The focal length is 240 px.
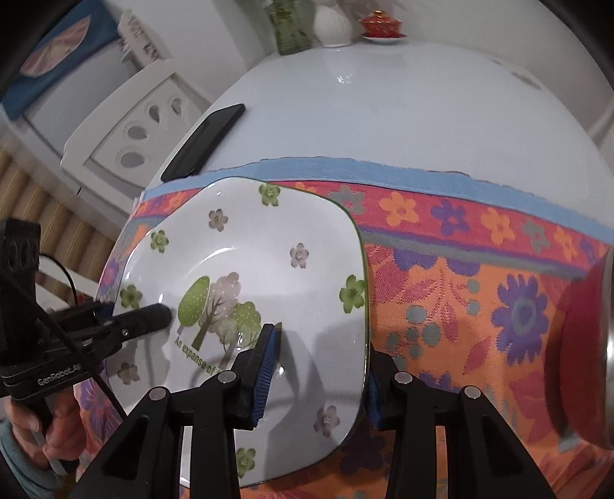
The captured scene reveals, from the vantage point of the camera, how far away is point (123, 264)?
21.0 cm

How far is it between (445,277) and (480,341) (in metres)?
0.043

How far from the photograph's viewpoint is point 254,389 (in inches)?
2.94

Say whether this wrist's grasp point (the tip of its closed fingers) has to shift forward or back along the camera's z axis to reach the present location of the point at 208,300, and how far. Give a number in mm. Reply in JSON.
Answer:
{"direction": "forward", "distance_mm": 22}

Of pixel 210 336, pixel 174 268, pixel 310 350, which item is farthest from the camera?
pixel 174 268

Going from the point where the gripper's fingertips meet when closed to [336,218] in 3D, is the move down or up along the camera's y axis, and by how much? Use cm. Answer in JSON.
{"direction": "up", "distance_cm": 6.3}

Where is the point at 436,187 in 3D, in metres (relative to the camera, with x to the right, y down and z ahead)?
(0.094, -0.062, 0.149)

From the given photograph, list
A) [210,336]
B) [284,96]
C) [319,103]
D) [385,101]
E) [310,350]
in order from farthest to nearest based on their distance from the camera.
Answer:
[284,96] → [319,103] → [385,101] → [210,336] → [310,350]

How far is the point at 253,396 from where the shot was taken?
0.072 meters

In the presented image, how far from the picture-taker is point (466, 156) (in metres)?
0.160

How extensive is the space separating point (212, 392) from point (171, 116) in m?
0.552

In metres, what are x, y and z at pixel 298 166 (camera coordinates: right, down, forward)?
(-0.009, -0.090, 0.187)

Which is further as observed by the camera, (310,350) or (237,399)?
(310,350)

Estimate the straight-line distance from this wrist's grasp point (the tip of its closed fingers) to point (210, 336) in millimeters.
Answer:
67

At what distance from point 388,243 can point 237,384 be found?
0.115 m

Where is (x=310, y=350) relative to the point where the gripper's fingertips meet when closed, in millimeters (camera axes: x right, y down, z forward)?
(0, 2, -17)

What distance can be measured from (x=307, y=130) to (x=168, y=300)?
216 millimetres

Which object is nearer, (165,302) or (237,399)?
(237,399)

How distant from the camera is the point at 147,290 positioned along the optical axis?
15.6 cm

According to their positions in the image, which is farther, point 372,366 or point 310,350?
point 310,350

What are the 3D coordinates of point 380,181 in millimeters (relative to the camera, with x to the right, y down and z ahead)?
(53, -68, 162)

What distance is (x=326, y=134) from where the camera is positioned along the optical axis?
0.213 metres

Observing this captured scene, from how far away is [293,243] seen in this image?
133 mm

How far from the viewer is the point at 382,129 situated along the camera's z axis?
19.8cm

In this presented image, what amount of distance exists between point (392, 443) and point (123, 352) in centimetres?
18.7

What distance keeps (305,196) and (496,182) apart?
0.536 ft

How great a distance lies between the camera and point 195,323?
5.84 inches
